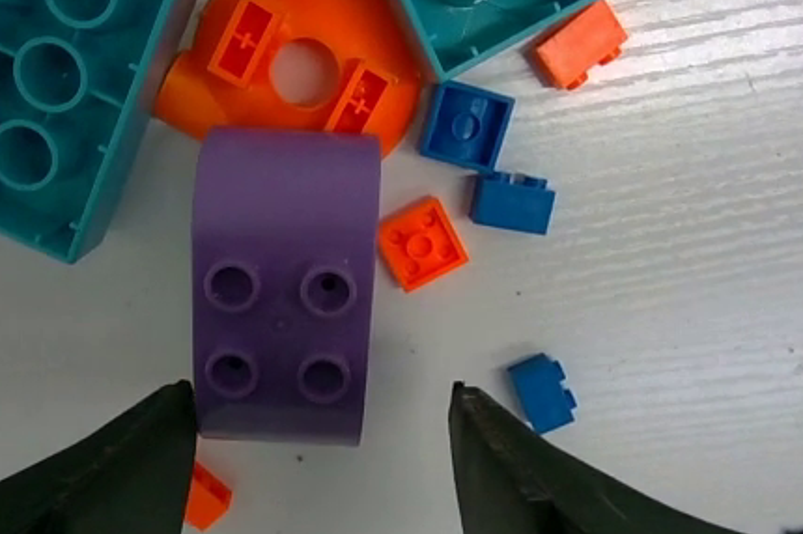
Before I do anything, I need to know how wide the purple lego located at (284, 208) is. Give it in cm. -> about 3.1 cm
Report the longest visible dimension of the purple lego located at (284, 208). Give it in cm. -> about 5.7 cm
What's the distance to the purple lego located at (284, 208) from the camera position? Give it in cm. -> about 12.2 cm
